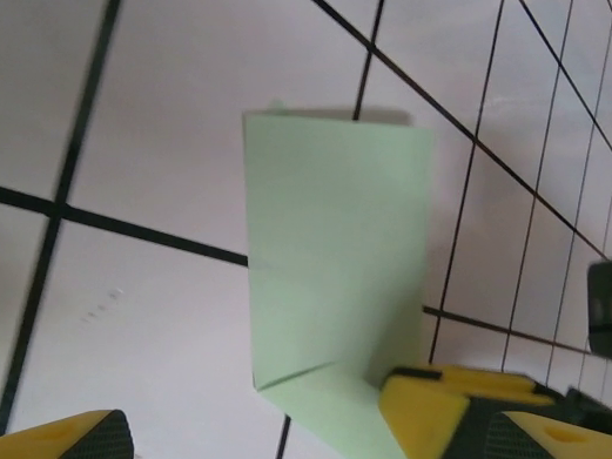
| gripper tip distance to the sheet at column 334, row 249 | 105 millimetres. |
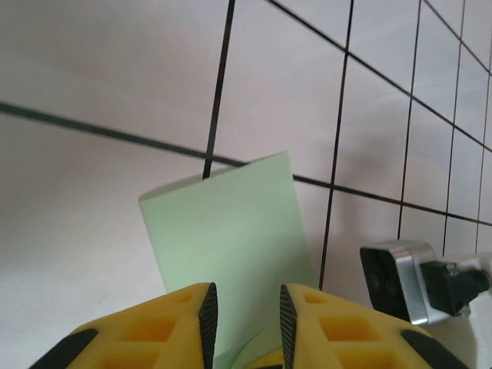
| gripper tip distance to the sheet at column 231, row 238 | 72 millimetres. |
